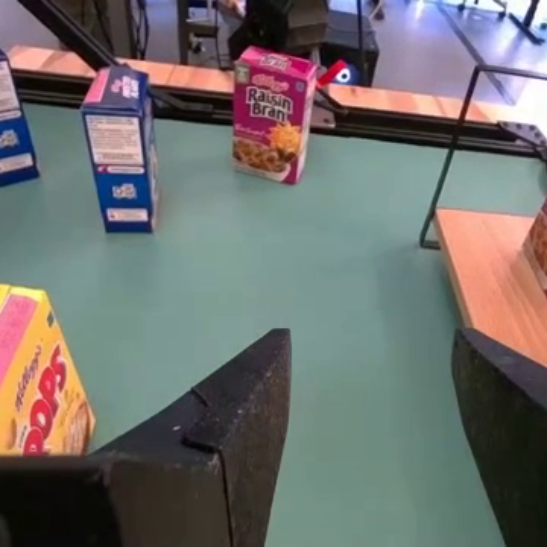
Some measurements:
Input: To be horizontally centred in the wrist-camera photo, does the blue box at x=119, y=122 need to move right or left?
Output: right
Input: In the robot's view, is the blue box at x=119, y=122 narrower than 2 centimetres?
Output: No.
